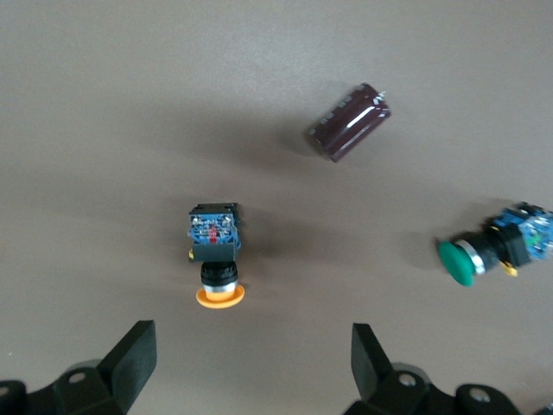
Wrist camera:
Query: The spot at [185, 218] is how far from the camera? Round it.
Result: ~28 cm.
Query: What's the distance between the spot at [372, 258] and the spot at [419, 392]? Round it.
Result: ~19 cm.
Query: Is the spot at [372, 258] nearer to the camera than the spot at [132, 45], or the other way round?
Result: The spot at [132, 45].
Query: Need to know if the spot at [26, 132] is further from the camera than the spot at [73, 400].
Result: Yes.
